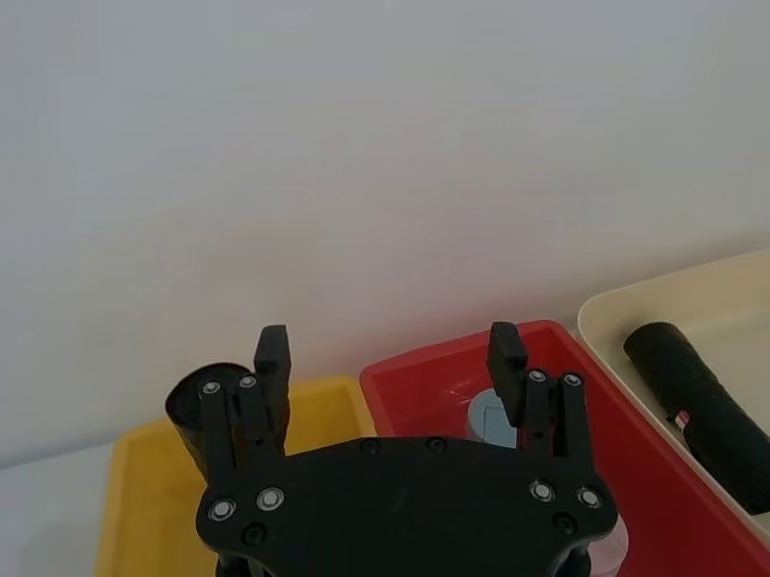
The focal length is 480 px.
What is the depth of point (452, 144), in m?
0.35
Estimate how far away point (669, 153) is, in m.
0.43
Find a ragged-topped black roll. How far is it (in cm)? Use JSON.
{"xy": [728, 444], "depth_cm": 36.9}
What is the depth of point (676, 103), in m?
0.40
